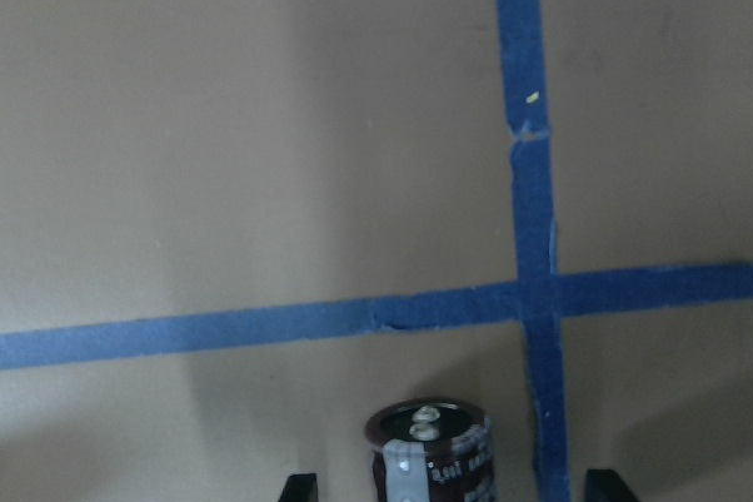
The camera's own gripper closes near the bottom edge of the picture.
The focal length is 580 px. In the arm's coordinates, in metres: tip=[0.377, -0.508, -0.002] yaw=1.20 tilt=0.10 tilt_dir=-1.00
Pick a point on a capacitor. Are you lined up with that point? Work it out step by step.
Capacitor: at (432, 443)
Going straight down, the gripper lands at: (448, 497)
Offset right in the image: about -0.004 m
Offset up in the image: about 0.030 m
Image right, in the arm's axes = (cos(yaw), sin(yaw)) = (cos(1.20), sin(1.20)) = (0.362, 0.932)
Image up, in the arm's axes = (-sin(yaw), cos(yaw)) = (-0.932, 0.362)
Move = offset right * image right + offset up * image up = -0.004 * (0.362, 0.932) + 0.030 * (-0.932, 0.362) = (-0.029, 0.007) m
Target = tip + move = (0.377, -0.508) + (-0.029, 0.007) = (0.348, -0.501) m
Distance to move = sqrt((-0.029)^2 + 0.007^2) = 0.030 m
Lined up (within 0.02 m)? 0.030 >= 0.02, so no
